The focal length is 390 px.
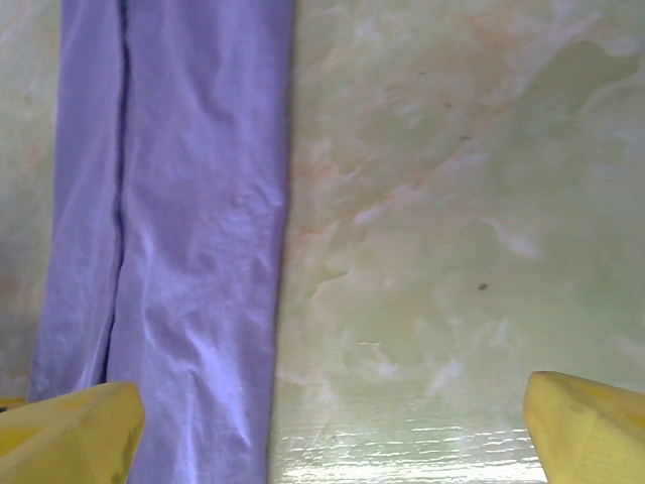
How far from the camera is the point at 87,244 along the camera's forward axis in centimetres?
29.5

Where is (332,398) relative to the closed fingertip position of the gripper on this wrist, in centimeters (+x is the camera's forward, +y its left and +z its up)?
(11.7, -0.2, -4.7)

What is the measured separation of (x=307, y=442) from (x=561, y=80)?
0.721ft

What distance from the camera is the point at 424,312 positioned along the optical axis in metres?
0.193

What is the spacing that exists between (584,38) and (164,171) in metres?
0.247

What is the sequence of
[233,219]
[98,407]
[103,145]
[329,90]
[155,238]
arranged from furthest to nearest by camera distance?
[103,145]
[155,238]
[233,219]
[329,90]
[98,407]

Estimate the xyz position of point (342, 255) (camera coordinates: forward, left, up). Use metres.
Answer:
(0.212, -0.009, -0.007)

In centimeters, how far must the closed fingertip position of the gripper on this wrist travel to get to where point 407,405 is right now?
11.7

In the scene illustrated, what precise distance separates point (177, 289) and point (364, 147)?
0.150 meters

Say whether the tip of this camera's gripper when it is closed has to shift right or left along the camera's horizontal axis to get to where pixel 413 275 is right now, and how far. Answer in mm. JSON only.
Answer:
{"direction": "right", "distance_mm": 42}

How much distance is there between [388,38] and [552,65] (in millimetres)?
81

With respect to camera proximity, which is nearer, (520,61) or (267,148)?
(520,61)

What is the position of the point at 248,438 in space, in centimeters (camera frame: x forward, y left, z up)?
(22.8, 4.5, -11.4)

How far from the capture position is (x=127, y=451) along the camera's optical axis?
8.9cm

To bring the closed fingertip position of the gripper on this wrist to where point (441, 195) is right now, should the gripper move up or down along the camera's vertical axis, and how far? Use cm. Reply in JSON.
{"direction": "up", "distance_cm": 6.0}

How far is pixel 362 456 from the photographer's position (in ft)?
0.662

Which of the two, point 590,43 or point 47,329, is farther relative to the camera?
point 47,329

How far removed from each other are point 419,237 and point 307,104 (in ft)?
0.328

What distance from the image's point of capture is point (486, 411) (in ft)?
0.589

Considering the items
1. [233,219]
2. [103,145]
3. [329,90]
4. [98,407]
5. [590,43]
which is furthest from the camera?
[103,145]

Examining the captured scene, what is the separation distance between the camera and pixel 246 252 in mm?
237

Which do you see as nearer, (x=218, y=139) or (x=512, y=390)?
(x=512, y=390)

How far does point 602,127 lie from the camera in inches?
6.58

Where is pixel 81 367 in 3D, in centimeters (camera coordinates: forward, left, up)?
(29.0, 18.2, -9.3)

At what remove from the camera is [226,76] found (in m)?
0.247

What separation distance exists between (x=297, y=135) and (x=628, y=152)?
159mm

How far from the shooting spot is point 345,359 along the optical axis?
0.684ft
